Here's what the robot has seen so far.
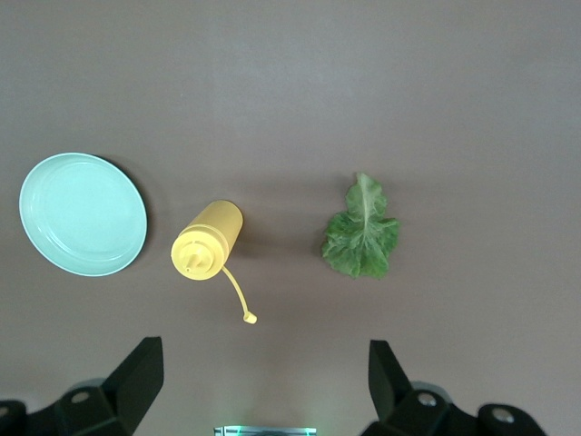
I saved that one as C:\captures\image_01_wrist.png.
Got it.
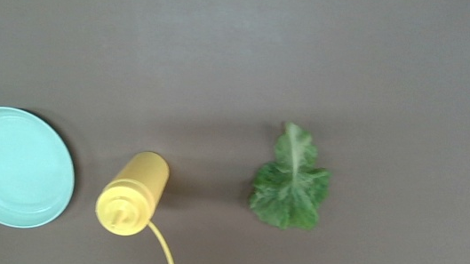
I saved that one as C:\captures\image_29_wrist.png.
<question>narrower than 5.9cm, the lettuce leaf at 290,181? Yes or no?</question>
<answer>no</answer>
